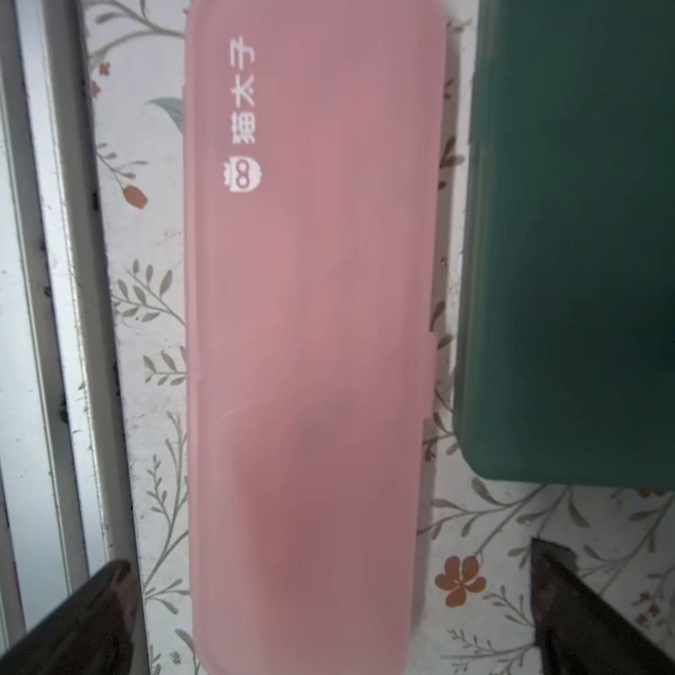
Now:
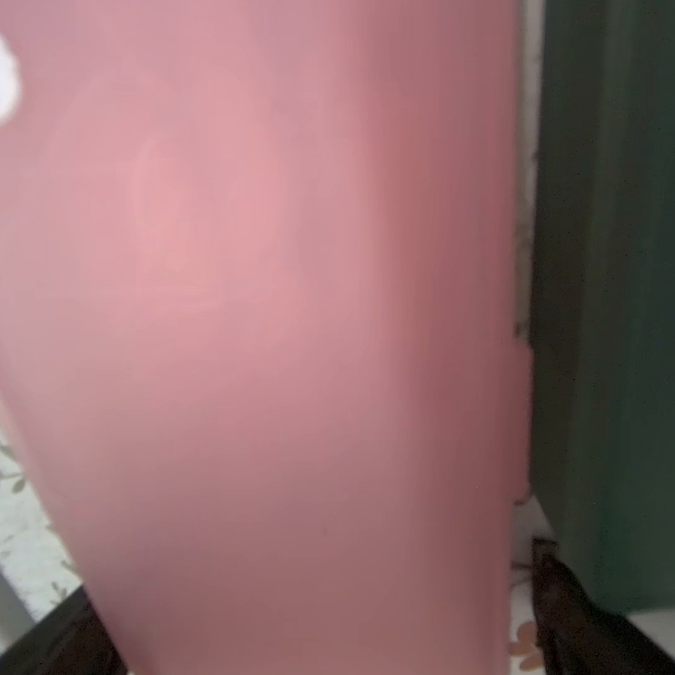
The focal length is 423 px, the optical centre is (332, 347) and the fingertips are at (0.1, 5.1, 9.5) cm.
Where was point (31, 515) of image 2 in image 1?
[161, 402]
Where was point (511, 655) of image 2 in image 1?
[438, 585]
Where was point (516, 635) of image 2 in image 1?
[444, 567]
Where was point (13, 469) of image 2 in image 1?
[164, 369]
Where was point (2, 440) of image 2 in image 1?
[167, 348]
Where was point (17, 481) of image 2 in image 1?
[163, 377]
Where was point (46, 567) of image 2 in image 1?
[155, 442]
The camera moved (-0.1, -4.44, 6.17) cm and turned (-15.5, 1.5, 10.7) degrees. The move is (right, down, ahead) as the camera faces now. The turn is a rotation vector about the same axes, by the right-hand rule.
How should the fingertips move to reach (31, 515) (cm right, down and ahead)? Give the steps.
Same point in image 1: (161, 402)
Lens distortion: small
With the camera's turn undone = (161, 402) rotated by (15.5, -1.5, -10.7) degrees = (152, 320)
Parallax in y = 320 - 515 = -195 px
Pixels from centre = 320 - 347 = -27 px
Depth = (focal length * move down - pixels from centre * move ahead) / parallax = (423 * (-4.44) - (-27) * 6.17) / (-195) = (-1878.12 - (-166.59)) / (-195) = -1711.53 / (-195) = 8.8 cm
Right of the camera ~ -6.3 cm
Down from the camera ~ 3.3 cm
Offset = (right, down, depth) - fingertips = (-6.3, 3.3, 8.8) - (0.1, 5.1, 9.5) = (-6.4, -1.8, -0.7) cm
If I closed now, would that point be between the fingertips? no
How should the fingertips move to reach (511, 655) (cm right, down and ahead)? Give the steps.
Same point in image 1: (438, 585)
Lens distortion: small
With the camera's turn undone = (438, 585) rotated by (15.5, -1.5, -10.7) degrees = (445, 431)
Parallax in y = 431 - 655 = -224 px
Pixels from centre = 431 - 347 = 84 px
Depth = (focal length * move down - pixels from centre * move ahead) / parallax = (423 * (-4.44) - 84 * 6.17) / (-224) = (-1878.12 - 518.28) / (-224) = -2396.4 / (-224) = 10.7 cm
Right of the camera ~ 4.5 cm
Down from the camera ~ 7.3 cm
Offset = (right, down, depth) - fingertips = (4.5, 7.3, 10.7) - (0.1, 5.1, 9.5) = (4.4, 2.2, 1.2) cm
If I closed now, would that point be between the fingertips? no
